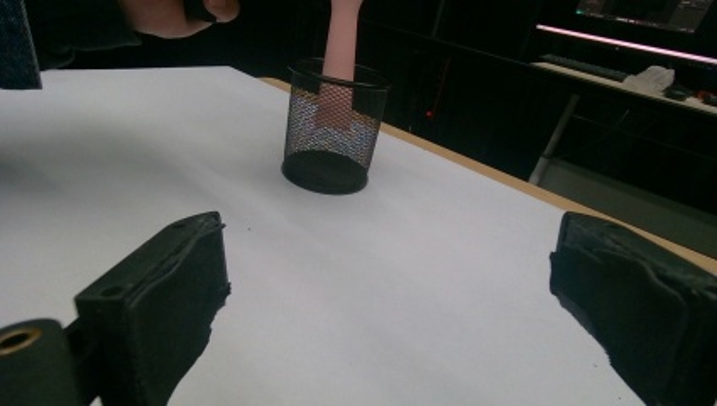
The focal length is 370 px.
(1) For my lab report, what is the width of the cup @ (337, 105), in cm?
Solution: 7.5 cm
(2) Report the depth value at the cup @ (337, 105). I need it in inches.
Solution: 11.3 in
